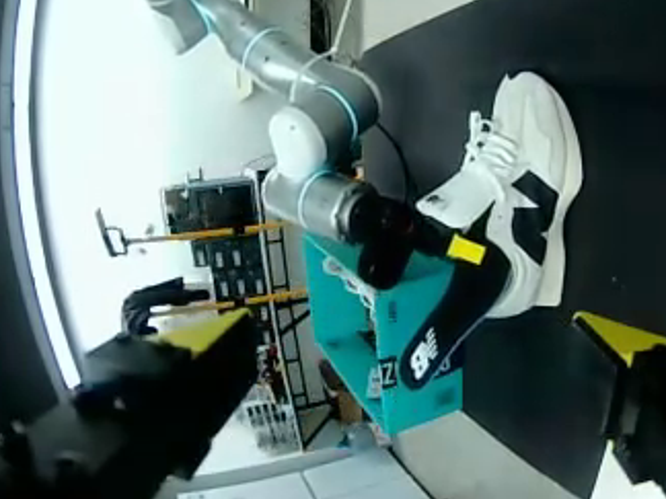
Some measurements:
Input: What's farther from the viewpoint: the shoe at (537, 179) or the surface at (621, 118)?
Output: It's the shoe at (537, 179).
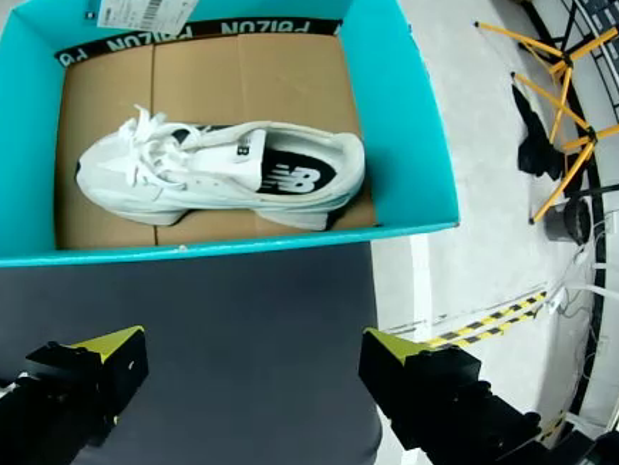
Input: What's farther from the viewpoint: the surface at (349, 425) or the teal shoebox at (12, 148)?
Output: It's the surface at (349, 425).
